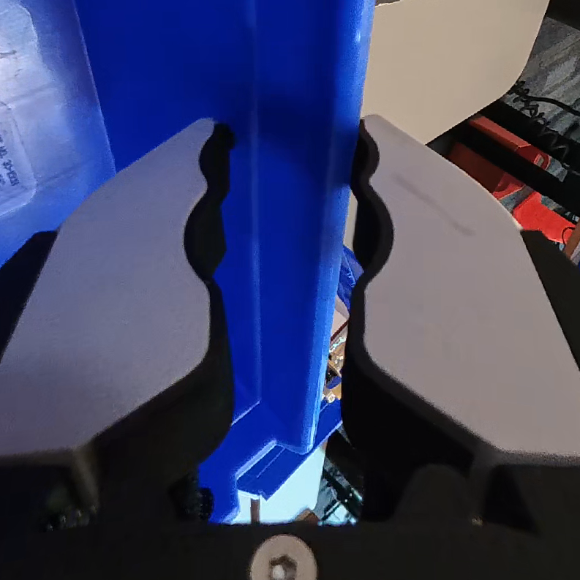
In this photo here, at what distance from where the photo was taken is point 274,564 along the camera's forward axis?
58 mm

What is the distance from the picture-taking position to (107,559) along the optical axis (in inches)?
2.24

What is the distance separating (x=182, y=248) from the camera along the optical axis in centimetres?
9.1

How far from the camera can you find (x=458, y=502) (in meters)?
0.06

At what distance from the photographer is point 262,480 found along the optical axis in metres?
0.29

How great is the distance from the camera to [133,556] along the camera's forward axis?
57 mm

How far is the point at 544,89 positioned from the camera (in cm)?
297.1

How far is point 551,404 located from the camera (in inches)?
2.82

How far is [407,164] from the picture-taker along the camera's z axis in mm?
107
